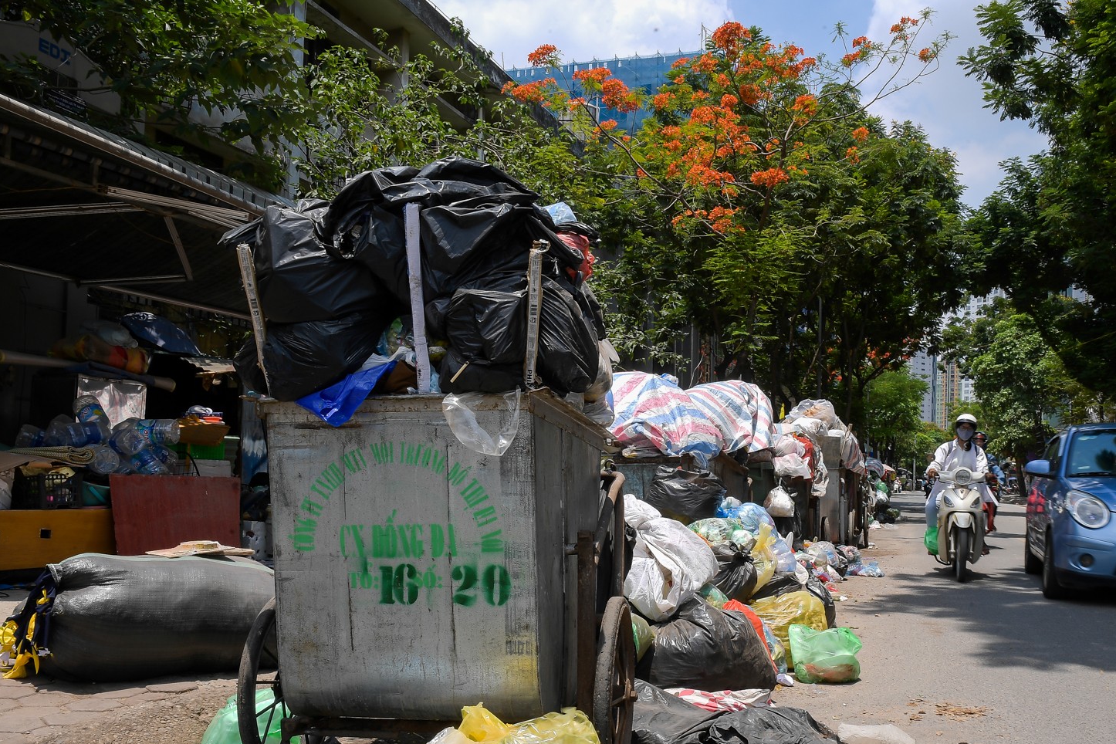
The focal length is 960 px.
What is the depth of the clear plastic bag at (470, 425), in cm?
330.7
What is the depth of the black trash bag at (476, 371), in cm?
328.7
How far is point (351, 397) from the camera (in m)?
3.359
